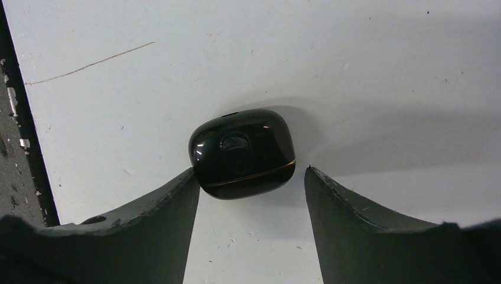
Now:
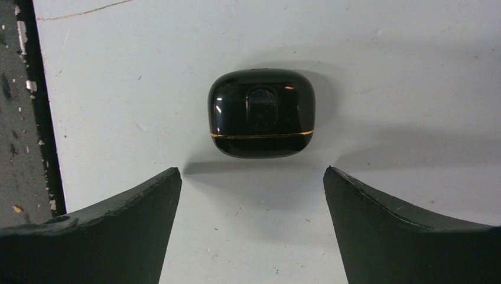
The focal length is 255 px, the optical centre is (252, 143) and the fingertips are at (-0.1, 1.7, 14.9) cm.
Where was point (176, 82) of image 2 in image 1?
[157, 129]
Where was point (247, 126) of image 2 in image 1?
[228, 171]
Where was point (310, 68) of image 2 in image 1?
[283, 103]
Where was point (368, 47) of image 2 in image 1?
[337, 80]
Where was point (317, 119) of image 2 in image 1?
[297, 150]
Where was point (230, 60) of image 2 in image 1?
[205, 104]
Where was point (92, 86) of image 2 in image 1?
[80, 139]
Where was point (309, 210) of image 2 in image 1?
[299, 237]
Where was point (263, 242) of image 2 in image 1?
[257, 271]
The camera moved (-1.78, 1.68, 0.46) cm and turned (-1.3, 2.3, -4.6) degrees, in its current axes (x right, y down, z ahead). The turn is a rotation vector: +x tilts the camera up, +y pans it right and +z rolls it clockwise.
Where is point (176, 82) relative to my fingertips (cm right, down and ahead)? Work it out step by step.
Same point in image 1: (157, 129)
Lens distortion: small
Without the rotation = (157, 129) rotated by (1.3, -2.3, 4.6) degrees = (147, 115)
Shift in y = 115 - 82 = 33 px
Pixels from centre = 115 - 143 = -28 px
Depth = (focal length * move down - pixels from centre * move ahead) / shift = (255 * 1.68 - (-28) * 0.46) / 33 = (428.4 - (-12.88)) / 33 = 441.28 / 33 = 13.4 cm
Right of the camera = (x - centre x) * depth / focal length = (176 - 252) * 13.4 / 255 = -4.0 cm
Down from the camera = (y - centre y) * depth / focal length = (82 - 143) * 13.4 / 255 = -3.2 cm
From the fingertips = (right, down, depth) - fingertips = (-4.0, -3.2, 13.4) - (-0.1, 1.7, 14.9) = (-3.9, -4.9, -1.5) cm
Between the fingers? no
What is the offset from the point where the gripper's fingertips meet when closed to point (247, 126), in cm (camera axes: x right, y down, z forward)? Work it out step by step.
Same point in image 1: (228, 171)
Lens distortion: small
Without the rotation = (228, 171) rotated by (1.3, -2.3, 4.6) degrees = (216, 163)
Shift in y = 163 - 126 = 37 px
Pixels from centre = 163 - 143 = 20 px
Depth = (focal length * move down - pixels from centre * move ahead) / shift = (255 * 1.68 - 20 * 0.46) / 37 = (428.4 - 9.2) / 37 = 419.2 / 37 = 11.3 cm
Right of the camera = (x - centre x) * depth / focal length = (247 - 252) * 11.3 / 255 = -0.2 cm
Down from the camera = (y - centre y) * depth / focal length = (126 - 143) * 11.3 / 255 = -0.8 cm
From the fingertips = (right, down, depth) - fingertips = (-0.2, -0.8, 11.3) - (-0.1, 1.7, 14.9) = (-0.1, -2.5, -3.6) cm
Between the fingers? no
